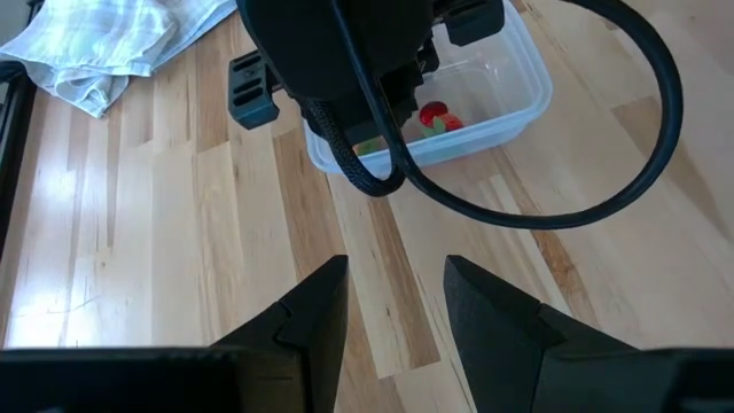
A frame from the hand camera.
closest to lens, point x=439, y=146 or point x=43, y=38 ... point x=439, y=146
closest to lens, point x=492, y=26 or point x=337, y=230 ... point x=492, y=26
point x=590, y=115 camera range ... 28 centimetres
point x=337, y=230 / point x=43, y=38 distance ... 49 centimetres
